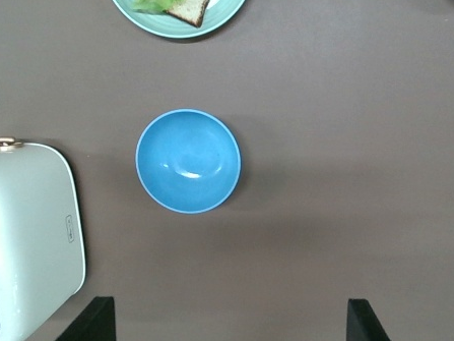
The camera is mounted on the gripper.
**Question:** Let me know the depth of the toaster. Round it.
**Answer:** 41 centimeters.

**Question:** Let me know the depth of the blue bowl at (188,159). Round it.
**Answer:** 54 centimeters.

**Question:** How should I move — left/right, up/down — so the gripper aims at the blue bowl at (188,159)? Round it.
**Answer:** Left: 9 centimeters / up: 3 centimeters.

**Question:** How far should the hand move laterally to line up with the toaster? Round it.
**Answer:** Left: 26 centimeters.

